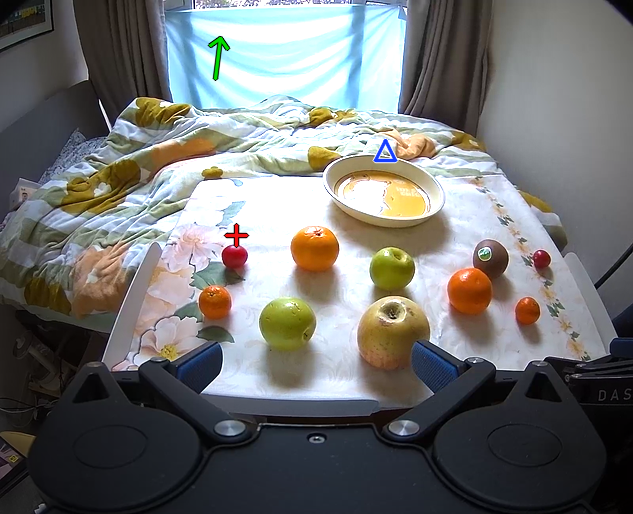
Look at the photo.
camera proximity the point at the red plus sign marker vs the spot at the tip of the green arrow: the point at the red plus sign marker
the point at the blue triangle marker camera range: 34 in
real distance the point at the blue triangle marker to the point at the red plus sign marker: 26 in
